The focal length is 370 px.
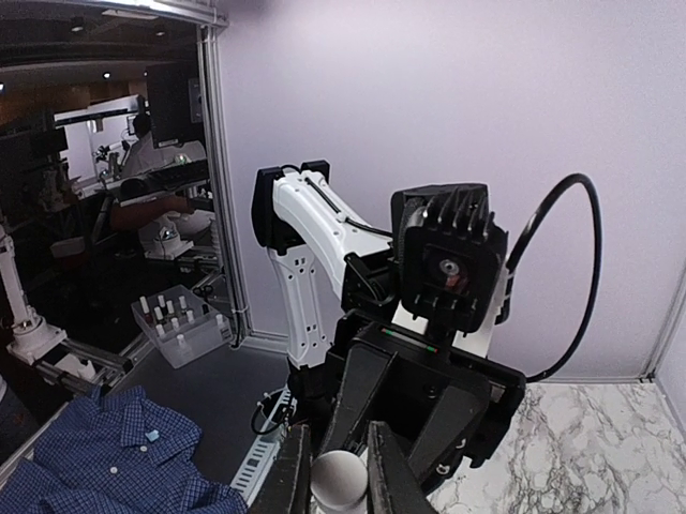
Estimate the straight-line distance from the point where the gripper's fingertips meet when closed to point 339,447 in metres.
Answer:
0.041

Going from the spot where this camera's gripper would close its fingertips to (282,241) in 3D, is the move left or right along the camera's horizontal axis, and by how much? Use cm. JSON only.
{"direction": "left", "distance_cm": 6.9}

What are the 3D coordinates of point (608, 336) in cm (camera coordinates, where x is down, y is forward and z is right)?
(18.4, 65.0, 61.1)

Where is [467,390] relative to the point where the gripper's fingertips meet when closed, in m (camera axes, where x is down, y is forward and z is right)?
(0.008, 0.053, 0.058)

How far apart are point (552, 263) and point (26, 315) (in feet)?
4.141

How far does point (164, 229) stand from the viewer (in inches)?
52.25

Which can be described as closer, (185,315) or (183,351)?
(183,351)

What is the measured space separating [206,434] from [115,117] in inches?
147.43

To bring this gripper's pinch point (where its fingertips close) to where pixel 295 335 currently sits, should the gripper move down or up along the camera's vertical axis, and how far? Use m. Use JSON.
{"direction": "down", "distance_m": 0.069}

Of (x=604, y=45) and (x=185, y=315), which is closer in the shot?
(x=604, y=45)

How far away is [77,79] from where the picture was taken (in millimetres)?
2996

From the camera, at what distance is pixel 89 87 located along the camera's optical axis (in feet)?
10.104

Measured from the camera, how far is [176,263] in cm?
132.1

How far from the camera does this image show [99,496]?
400 millimetres

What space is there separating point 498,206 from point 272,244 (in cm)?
41.6

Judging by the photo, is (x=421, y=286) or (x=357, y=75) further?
(x=357, y=75)

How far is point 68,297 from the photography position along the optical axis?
2.479m

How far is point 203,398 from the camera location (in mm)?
683

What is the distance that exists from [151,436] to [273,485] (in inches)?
26.21

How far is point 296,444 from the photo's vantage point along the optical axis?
81 millimetres

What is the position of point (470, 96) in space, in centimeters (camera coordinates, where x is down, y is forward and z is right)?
(-27.3, 57.2, 23.7)

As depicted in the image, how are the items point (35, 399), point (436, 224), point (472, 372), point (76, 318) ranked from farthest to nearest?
1. point (76, 318)
2. point (35, 399)
3. point (472, 372)
4. point (436, 224)

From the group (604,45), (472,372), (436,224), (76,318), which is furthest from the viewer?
(76,318)

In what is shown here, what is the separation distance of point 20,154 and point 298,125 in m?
3.068

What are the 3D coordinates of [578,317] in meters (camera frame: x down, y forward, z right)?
(0.134, 0.657, 0.518)

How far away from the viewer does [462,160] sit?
0.617 meters

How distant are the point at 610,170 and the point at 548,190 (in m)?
0.138
